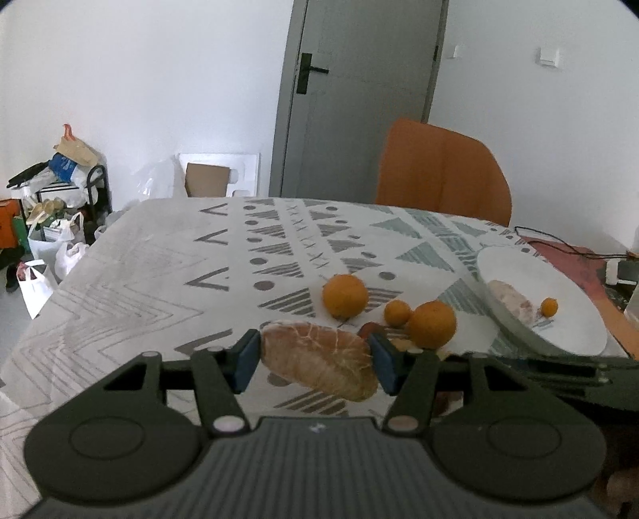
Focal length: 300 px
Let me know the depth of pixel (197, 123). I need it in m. 1.33 meters
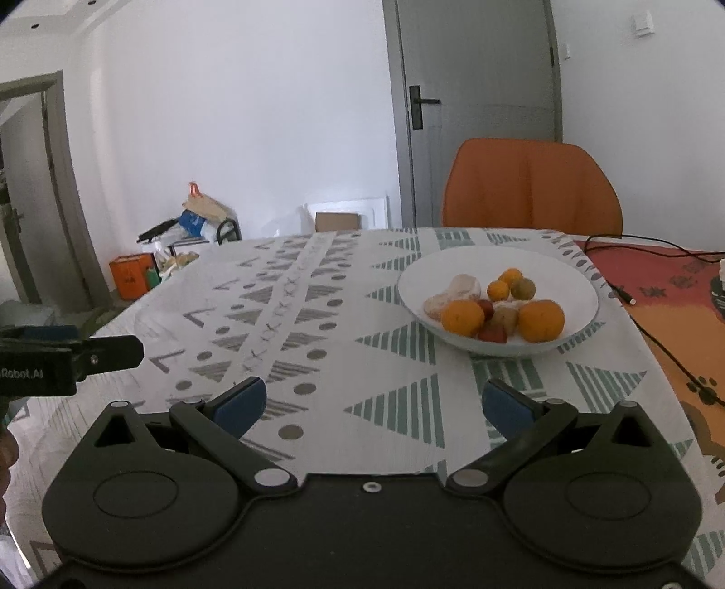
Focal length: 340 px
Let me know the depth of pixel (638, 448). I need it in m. 0.05 meters
